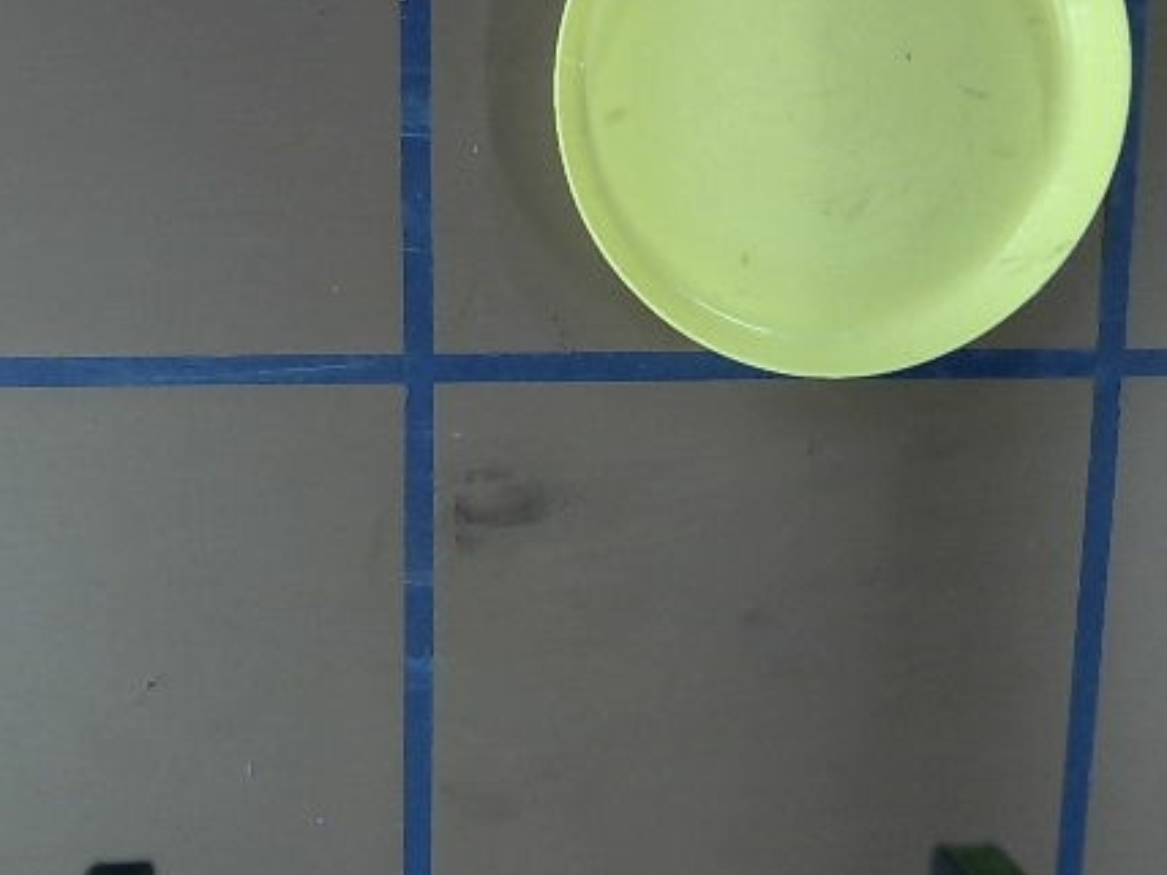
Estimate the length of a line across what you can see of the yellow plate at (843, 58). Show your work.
Physical size ≈ 18.3 cm
Edge pixels: (557, 77), (1127, 77)
Apparent size = 1127 − 557 = 570 px
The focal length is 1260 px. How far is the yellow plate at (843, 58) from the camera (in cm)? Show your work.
Distance from the camera = focal length × physical size ÷ apparent size = 1260 × 18.3 ÷ 570 = 40.5 cm
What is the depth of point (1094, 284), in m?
0.429
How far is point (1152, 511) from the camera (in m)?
0.442
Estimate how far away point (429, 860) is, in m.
0.450
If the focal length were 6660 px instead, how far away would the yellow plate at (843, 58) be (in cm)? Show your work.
Distance from the camera = focal length × physical size ÷ apparent size = 6660 × 18.3 ÷ 570 = 213.8 cm
